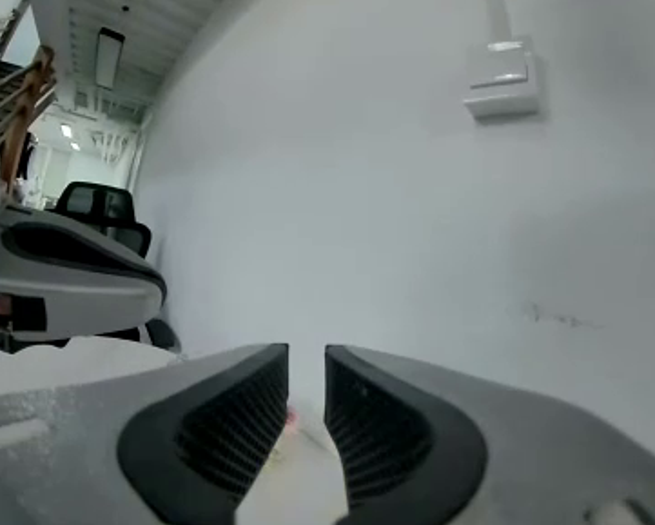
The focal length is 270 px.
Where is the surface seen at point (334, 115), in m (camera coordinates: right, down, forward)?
(0.017, -0.276, 0.469)

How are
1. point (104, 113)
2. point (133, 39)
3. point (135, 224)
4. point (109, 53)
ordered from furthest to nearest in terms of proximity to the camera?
point (104, 113) > point (133, 39) > point (109, 53) > point (135, 224)

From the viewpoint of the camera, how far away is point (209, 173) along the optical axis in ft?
2.919

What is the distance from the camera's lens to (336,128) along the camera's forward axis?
46.3cm

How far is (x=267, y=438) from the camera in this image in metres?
0.101

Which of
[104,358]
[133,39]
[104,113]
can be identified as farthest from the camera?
[104,113]

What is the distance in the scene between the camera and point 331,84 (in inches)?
18.79

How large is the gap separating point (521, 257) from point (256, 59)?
0.919m

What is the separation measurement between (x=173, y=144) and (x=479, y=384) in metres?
1.787

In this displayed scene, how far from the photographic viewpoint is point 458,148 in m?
0.312

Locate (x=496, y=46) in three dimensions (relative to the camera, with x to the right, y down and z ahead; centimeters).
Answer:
(20.4, -23.8, 23.1)

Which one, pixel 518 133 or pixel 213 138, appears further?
pixel 213 138

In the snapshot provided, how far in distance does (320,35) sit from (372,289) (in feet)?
1.912

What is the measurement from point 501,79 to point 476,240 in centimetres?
18.4

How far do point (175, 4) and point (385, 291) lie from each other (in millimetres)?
2366

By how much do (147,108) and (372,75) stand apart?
389.9 cm

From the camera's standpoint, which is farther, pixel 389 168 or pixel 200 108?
pixel 200 108

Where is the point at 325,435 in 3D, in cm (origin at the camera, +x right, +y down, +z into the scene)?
(0.1, 29.7, 44.6)

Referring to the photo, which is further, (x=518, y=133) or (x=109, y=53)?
(x=109, y=53)

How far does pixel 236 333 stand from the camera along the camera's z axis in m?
0.662

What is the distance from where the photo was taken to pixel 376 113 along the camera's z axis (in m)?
0.401

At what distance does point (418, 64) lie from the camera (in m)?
0.344

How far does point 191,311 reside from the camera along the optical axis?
2.935 feet
